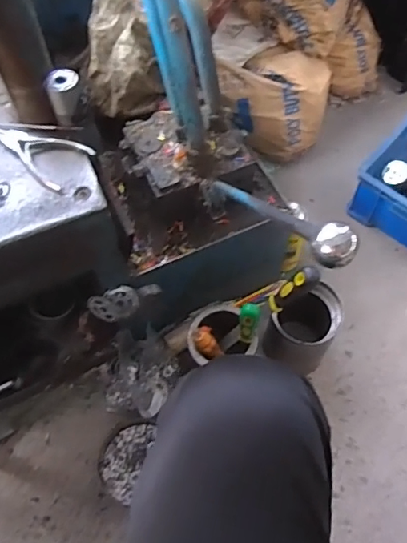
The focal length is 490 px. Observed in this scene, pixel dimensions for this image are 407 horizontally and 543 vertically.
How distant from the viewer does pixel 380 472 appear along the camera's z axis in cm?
85.0

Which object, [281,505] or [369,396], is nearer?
[281,505]

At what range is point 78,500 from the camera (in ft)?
2.80

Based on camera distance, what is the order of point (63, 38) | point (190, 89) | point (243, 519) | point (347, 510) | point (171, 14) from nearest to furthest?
point (243, 519), point (171, 14), point (190, 89), point (347, 510), point (63, 38)

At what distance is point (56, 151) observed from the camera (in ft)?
2.06

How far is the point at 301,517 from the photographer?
1.318 feet

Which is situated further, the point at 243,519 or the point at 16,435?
the point at 16,435

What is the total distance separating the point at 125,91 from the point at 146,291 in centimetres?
31.9

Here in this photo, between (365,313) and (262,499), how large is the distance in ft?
2.12

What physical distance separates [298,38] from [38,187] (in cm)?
74.2

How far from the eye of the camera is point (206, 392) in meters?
0.42

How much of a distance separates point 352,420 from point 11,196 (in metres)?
0.67

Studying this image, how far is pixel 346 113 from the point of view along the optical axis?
1.27 meters

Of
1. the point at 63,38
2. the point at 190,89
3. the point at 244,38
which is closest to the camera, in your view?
the point at 190,89

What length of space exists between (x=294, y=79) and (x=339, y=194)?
0.28 m

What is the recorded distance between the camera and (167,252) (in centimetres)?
76.3

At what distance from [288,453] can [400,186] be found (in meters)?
0.79

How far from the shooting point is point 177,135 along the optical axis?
0.73 metres

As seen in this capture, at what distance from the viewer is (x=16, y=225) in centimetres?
57.8

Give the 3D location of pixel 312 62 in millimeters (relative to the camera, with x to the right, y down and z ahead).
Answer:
(256, -490, 1080)

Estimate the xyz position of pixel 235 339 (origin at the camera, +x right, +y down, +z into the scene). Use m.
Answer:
(0.057, 0.111, 0.848)

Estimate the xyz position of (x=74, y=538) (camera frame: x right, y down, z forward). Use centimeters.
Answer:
(-19.3, 40.3, 83.2)

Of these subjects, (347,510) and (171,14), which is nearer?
(171,14)
